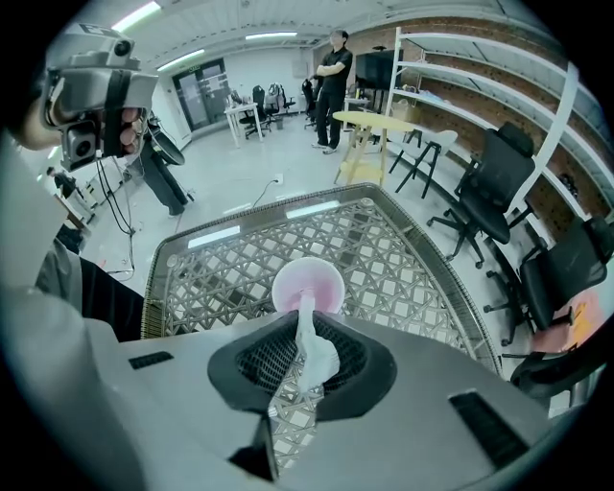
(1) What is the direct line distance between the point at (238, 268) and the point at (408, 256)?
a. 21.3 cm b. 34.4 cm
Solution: b
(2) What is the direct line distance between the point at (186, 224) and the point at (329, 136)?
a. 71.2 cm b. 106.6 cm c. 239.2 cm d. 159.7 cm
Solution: c
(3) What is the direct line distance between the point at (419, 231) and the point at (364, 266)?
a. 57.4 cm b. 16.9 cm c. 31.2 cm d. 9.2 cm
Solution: b
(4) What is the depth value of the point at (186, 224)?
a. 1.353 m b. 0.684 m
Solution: a
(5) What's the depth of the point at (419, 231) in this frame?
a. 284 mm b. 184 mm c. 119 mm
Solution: a
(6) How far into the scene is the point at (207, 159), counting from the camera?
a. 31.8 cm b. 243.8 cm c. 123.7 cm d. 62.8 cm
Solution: b
